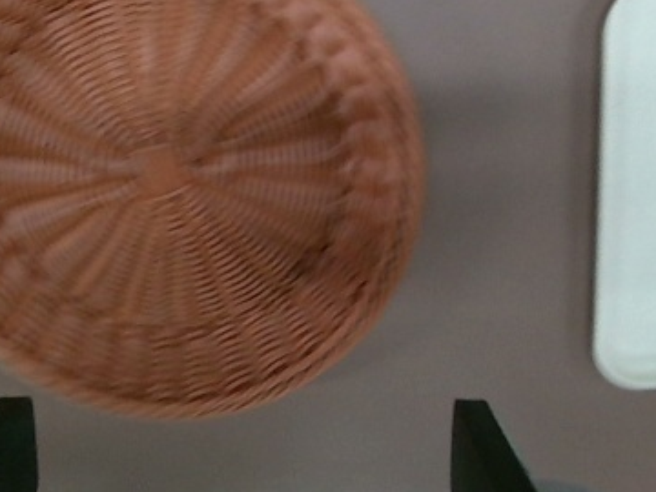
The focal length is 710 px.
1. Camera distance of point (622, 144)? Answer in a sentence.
Point (622, 144) has a depth from the camera of 17.0 in.
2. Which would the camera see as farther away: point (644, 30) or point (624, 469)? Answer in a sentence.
Out of point (644, 30) and point (624, 469), the one further from the camera is point (624, 469).
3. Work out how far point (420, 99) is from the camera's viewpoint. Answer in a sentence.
The camera sees point (420, 99) at a depth of 16.5 in.
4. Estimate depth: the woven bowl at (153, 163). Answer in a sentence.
The woven bowl at (153, 163) lies at roughly 16.4 in from the camera.
